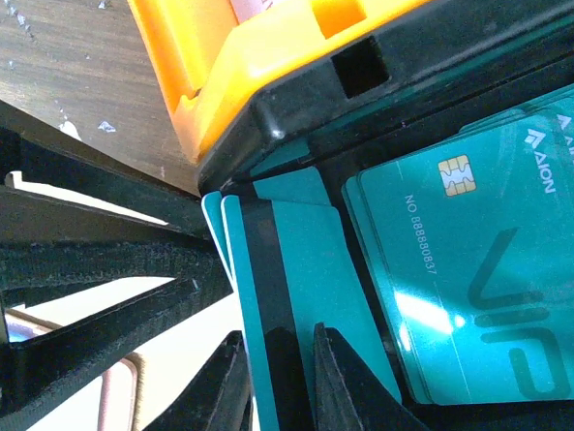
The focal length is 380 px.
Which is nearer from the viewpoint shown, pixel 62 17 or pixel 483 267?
pixel 483 267

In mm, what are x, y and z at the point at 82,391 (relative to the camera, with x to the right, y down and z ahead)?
(-99, 85, 179)

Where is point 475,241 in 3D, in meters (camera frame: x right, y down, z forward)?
(0.058, 0.008, 0.116)

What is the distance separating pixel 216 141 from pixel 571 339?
4.57 inches

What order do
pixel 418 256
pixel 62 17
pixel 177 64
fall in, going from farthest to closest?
pixel 62 17 → pixel 418 256 → pixel 177 64

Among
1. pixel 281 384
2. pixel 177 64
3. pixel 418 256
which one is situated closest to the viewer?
pixel 281 384

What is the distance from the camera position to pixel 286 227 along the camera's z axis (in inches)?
3.95

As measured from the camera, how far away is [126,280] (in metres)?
0.17

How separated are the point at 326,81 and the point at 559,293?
101mm

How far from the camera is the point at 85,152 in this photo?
0.10m

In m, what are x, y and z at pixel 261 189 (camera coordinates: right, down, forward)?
(-0.007, -0.007, 0.099)

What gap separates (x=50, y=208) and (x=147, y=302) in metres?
0.04

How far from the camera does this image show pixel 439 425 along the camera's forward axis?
0.12m

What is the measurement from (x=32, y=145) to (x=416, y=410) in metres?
0.15

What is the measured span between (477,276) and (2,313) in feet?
0.41

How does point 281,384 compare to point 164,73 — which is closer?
point 281,384

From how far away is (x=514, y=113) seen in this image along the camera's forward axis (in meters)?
0.11

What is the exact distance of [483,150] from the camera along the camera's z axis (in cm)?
11.1

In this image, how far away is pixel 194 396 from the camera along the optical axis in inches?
2.35

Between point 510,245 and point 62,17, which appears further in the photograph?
point 62,17

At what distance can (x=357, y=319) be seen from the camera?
0.12 metres

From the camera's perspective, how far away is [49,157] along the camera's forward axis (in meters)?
0.10

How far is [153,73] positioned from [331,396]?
0.445 ft
